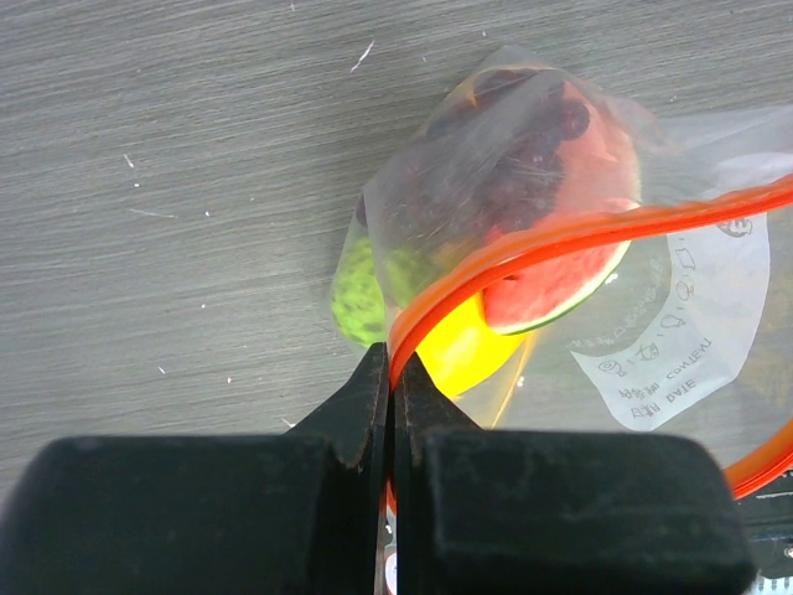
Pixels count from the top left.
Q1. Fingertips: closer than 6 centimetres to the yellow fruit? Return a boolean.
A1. false

